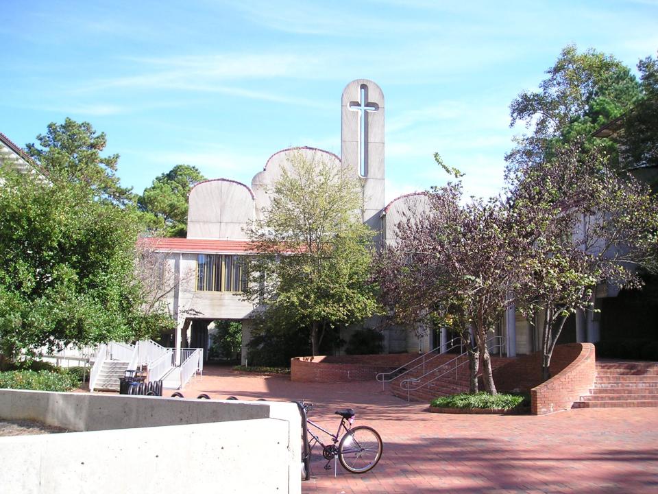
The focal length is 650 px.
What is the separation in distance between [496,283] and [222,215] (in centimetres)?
2535

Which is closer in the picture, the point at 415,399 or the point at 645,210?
the point at 645,210

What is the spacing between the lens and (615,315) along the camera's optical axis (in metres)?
24.5

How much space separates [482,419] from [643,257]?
7.89 meters

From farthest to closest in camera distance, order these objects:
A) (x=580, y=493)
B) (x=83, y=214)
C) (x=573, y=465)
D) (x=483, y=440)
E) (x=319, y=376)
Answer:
(x=319, y=376), (x=83, y=214), (x=483, y=440), (x=573, y=465), (x=580, y=493)

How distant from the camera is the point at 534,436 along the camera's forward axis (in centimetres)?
1152

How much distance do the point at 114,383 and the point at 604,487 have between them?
1844 cm

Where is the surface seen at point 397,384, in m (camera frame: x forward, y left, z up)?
(22.98, -2.45, -4.89)

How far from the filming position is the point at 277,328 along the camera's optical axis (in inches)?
1196

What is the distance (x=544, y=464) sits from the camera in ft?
29.5

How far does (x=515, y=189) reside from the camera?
54.4 feet

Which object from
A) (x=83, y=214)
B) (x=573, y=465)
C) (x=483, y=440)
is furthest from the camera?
(x=83, y=214)

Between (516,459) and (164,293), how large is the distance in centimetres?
2652

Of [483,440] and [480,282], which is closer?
[483,440]

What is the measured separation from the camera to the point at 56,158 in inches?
1692

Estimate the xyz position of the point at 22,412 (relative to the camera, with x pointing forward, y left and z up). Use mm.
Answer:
(11320, 5376, -2901)

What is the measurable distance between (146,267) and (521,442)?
24621 millimetres

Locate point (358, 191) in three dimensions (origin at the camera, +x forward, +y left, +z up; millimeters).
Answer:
(33344, -1539, 2884)

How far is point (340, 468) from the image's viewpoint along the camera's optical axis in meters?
8.75

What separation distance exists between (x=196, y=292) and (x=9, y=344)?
1908 centimetres

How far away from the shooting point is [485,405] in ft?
50.8

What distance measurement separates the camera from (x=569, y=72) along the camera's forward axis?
127ft

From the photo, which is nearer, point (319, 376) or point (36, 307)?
point (36, 307)
